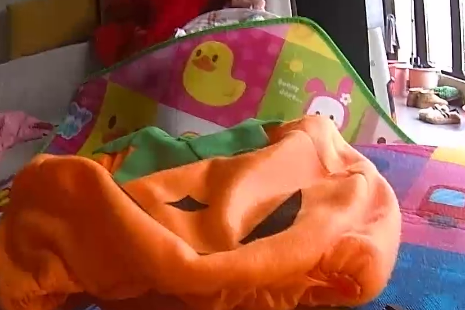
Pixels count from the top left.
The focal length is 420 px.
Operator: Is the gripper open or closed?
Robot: No gripper can be seen in this photo, so its state can't be told.
Operator: Width across the yellow duck at (211, 70), please.
Robot: 0.097 m.
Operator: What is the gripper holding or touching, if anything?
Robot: The gripper isn't in view, so the photo doesn't show it holding or touching anything.
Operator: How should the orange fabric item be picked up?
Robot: Pinch a fold and lift gently.
